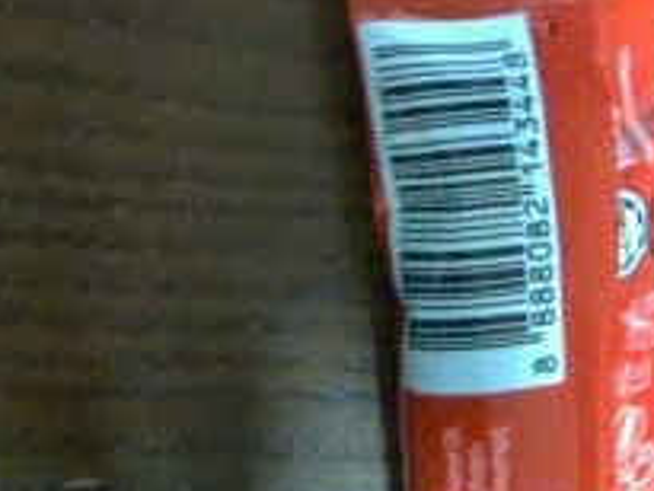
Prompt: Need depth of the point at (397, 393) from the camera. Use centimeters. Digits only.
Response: 10.4

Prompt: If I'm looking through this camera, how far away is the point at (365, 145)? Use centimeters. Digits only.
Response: 9.9

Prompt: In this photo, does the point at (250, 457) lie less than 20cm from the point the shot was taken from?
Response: yes

